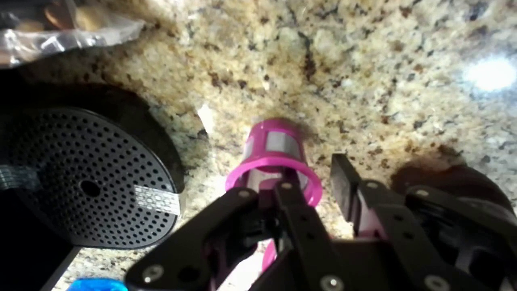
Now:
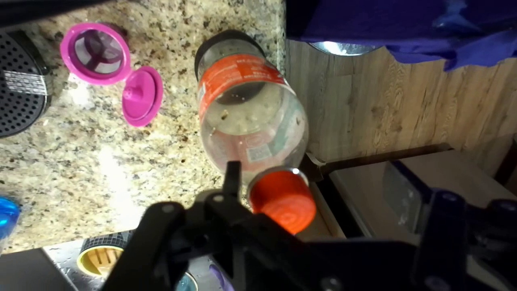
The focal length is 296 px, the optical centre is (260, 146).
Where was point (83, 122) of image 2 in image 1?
hidden
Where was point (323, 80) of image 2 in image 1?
hidden
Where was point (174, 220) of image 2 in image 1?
on the gripper
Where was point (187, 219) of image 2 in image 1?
on the gripper
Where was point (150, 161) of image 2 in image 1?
hidden
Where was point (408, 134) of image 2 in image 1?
out of view
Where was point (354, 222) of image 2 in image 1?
out of view
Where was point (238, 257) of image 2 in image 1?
on the gripper
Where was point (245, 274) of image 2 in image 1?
on the gripper
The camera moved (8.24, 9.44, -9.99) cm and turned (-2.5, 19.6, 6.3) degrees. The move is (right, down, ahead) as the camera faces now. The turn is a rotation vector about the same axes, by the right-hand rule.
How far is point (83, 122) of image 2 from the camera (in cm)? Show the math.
Match in image 1: hidden, so can't triangulate
Depth: about 33.1 cm
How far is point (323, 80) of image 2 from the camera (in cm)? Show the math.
Match in image 1: hidden, so can't triangulate
Depth: about 140.3 cm
